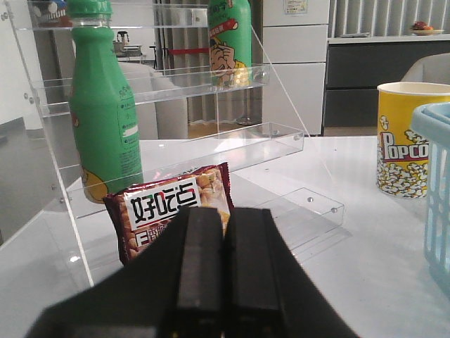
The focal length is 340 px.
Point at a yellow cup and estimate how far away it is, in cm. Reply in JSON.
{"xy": [402, 158], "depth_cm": 55.8}
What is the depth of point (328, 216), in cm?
53.3
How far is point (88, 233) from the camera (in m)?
0.518
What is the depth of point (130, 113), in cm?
36.4
